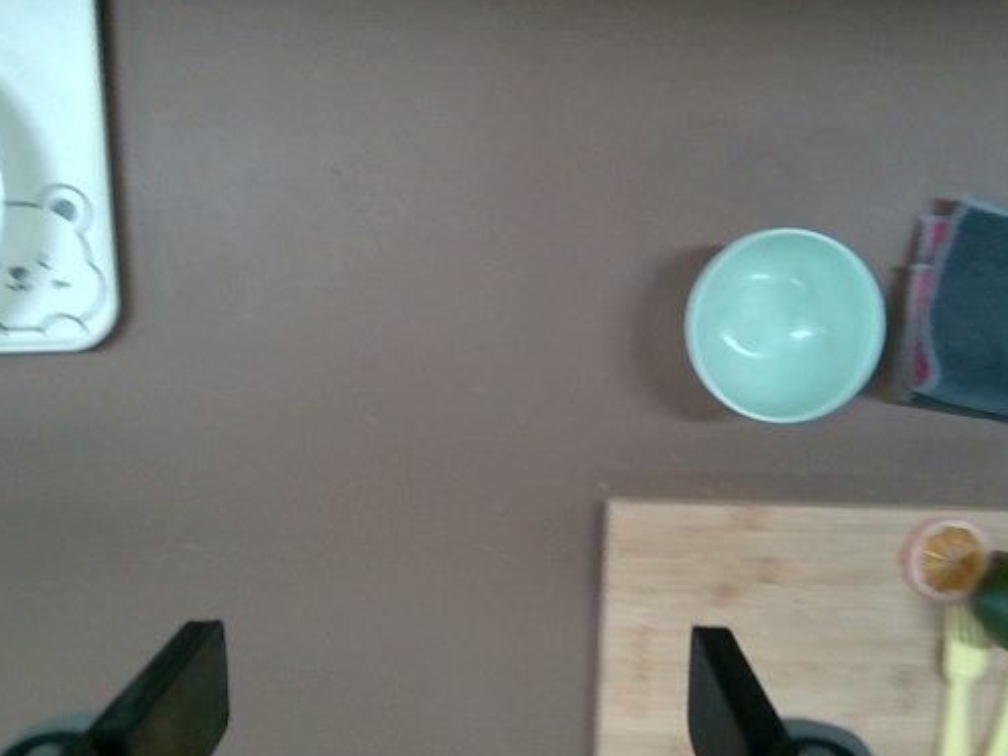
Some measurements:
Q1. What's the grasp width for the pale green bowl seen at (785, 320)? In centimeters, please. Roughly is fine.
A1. roughly 12 centimeters

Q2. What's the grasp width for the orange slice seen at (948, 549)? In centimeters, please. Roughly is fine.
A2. roughly 6 centimeters

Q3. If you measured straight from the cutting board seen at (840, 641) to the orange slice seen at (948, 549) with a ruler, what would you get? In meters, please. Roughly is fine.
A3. I'd say 0.10 meters.

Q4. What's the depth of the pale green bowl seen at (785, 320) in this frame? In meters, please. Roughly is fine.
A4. The depth is 0.52 meters.

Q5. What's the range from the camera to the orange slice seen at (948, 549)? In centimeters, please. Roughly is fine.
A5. That's 54 centimeters.

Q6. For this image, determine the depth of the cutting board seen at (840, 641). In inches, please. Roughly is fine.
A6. The camera is 21 inches from the cutting board seen at (840, 641).

